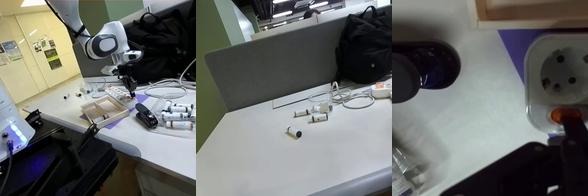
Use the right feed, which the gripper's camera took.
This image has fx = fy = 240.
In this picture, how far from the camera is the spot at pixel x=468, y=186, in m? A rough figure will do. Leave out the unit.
0.09
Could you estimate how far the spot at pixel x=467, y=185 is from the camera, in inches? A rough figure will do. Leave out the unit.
4
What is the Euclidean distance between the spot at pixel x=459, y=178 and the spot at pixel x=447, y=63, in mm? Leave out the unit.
124
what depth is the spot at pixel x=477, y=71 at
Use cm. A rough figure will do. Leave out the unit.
21
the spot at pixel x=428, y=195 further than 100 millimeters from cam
yes
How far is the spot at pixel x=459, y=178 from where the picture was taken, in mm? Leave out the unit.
256
